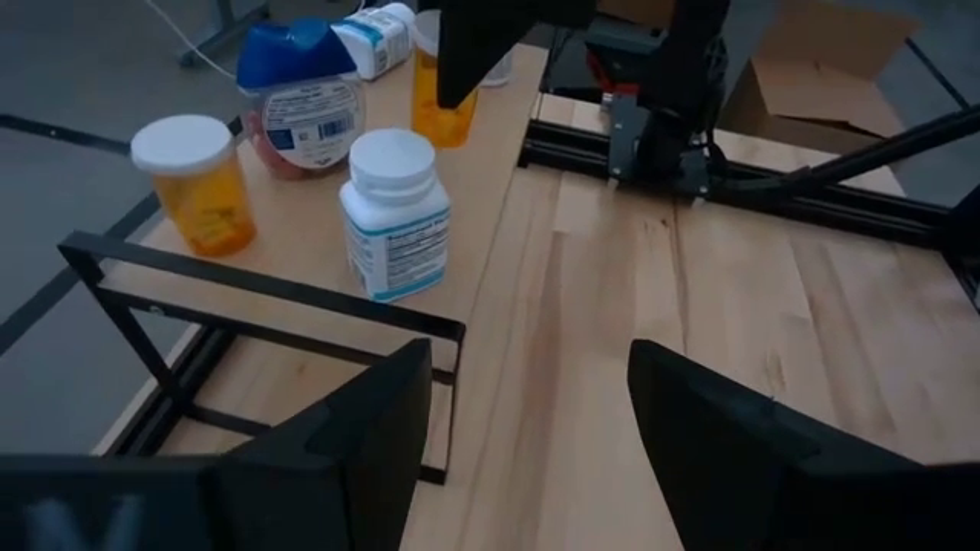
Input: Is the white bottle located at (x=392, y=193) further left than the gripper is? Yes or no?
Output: Yes
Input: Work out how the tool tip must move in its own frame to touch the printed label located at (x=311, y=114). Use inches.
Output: Move the gripper 4.8 inches left, 1.9 inches up and 8.8 inches forward.
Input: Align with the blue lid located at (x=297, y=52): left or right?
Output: Left!
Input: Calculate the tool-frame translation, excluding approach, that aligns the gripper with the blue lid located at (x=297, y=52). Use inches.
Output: The alignment correction needed for the blue lid located at (x=297, y=52) in the gripper's own frame is 4.8 inches left and 3.2 inches up.
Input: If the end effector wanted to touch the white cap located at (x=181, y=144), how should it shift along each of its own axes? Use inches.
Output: Measured from the fingertips in the gripper frame, the white cap located at (x=181, y=144) lies 6.4 inches left, 1.4 inches up and 6.0 inches forward.
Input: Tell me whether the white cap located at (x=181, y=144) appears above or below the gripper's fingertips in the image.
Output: The white cap located at (x=181, y=144) appears above the gripper's fingertips in the image.
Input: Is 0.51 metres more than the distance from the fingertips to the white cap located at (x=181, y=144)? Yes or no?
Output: Yes
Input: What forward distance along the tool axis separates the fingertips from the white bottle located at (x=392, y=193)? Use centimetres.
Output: Around 12.7 centimetres to go.
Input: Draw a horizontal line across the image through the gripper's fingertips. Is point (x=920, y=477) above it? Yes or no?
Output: No.
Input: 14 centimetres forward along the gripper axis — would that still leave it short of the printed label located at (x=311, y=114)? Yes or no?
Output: Yes
